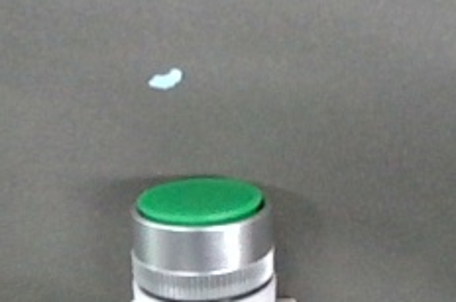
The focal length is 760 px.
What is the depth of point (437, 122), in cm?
15.6
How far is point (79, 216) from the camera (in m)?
0.165
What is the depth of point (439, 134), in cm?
15.7
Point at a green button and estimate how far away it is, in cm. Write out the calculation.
Position in the image: (193, 202)
Opposite edges: (138, 201), (262, 201)
Apparent size = 262 − 138 = 124 px
True size ≈ 2.4 cm
Distance = focal length × true size / apparent size = 760 × 2.4 / 124 = 14.7 cm
